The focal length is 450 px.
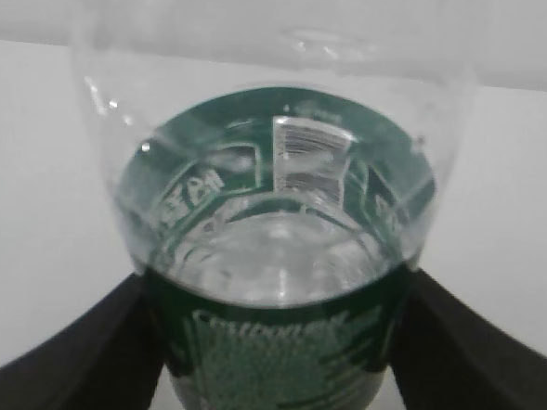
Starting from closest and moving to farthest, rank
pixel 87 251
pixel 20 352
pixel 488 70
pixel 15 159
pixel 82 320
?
pixel 82 320, pixel 20 352, pixel 87 251, pixel 15 159, pixel 488 70

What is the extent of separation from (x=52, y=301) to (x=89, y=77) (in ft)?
0.600

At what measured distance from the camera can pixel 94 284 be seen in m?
0.166

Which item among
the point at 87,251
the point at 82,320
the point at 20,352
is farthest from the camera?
the point at 87,251

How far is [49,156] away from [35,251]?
2.54 inches

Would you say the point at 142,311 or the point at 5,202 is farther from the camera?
the point at 5,202

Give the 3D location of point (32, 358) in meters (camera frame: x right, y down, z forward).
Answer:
(-0.040, 0.025, 0.077)

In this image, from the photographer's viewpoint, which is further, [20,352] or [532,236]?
[532,236]

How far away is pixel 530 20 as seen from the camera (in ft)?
0.946

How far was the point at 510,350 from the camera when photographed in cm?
7.9

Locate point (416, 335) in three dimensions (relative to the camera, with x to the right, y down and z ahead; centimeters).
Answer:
(3.1, 2.8, 9.9)

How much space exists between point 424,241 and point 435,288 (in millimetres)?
88

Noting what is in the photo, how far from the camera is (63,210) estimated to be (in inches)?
7.65

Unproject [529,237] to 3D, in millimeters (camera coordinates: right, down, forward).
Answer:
(104, 13, 186)

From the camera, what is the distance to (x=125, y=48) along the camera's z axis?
322mm

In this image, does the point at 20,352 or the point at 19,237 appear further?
the point at 19,237

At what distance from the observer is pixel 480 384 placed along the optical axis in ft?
0.235

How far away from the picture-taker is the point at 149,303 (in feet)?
0.340

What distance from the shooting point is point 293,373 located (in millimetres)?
80

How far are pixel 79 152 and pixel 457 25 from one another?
245 millimetres

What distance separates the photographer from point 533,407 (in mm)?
62

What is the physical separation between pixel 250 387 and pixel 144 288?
0.035m

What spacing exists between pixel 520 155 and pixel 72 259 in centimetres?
21.2
